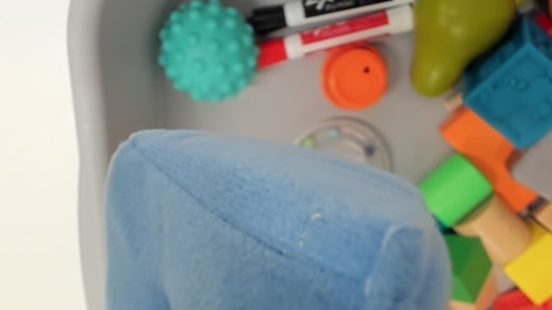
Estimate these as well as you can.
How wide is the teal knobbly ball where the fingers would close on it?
6.5 cm
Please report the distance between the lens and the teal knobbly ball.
35.0 cm
